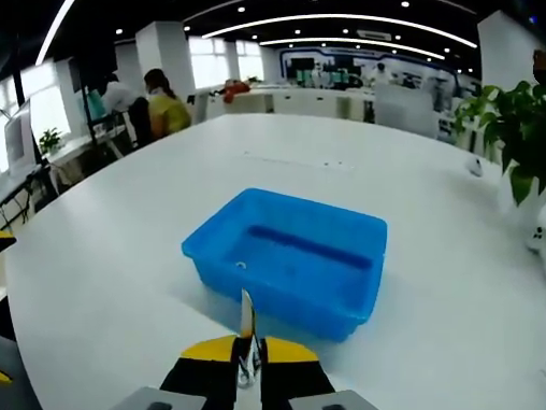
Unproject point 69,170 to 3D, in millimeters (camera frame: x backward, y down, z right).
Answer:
(-1839, -479, -2338)

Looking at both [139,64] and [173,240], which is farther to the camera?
[139,64]

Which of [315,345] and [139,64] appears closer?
[315,345]

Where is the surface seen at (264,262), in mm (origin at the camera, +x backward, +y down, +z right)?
(-242, 62, -8)

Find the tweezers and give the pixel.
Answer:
[245, 316]

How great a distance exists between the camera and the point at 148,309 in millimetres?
187

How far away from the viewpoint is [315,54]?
15.781 ft

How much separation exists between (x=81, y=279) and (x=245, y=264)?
0.757ft

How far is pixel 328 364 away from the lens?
0.144 meters

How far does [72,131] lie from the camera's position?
2.773 meters

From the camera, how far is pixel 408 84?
394.6 cm

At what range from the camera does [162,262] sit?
24.5 centimetres

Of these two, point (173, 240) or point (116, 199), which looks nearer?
point (173, 240)

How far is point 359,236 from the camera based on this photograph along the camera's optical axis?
0.752ft

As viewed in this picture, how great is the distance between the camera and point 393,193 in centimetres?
36.9

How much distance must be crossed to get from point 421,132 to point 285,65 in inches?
212.16

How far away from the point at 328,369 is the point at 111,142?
7.672ft

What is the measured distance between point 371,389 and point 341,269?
129 mm
